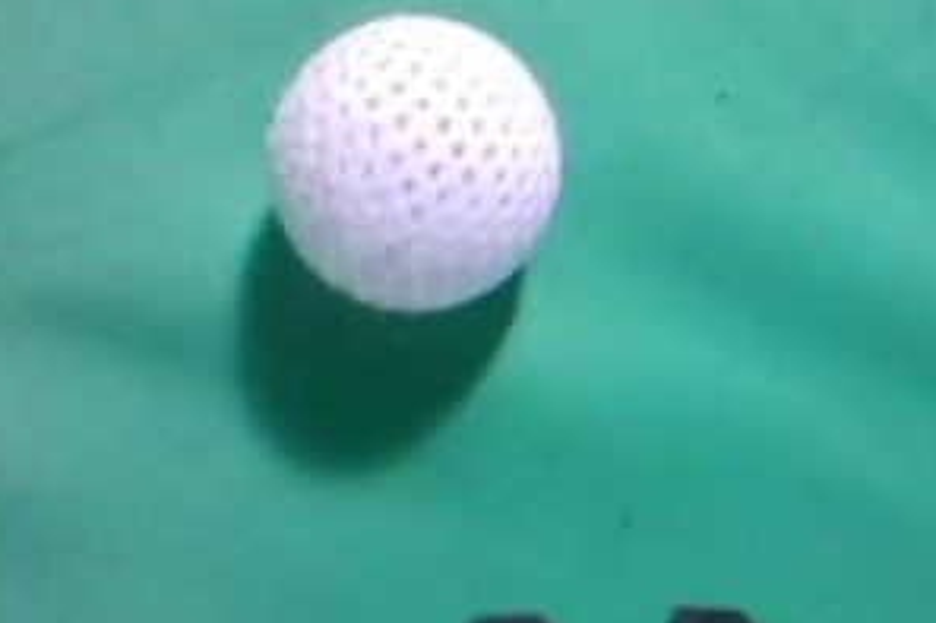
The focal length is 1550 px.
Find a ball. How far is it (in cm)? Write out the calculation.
Pixel: (412, 162)
Edges: (349, 30), (480, 293)
Apparent size = √((480 - 349)² + (293 - 30)²) = 294 px
Real size ≈ 3.9 cm
Distance from the camera = focal length · real size / apparent size = 1550 · 3.9 / 294 = 20.6 cm
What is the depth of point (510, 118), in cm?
20.4
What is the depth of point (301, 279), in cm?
23.5
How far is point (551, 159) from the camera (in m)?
0.211
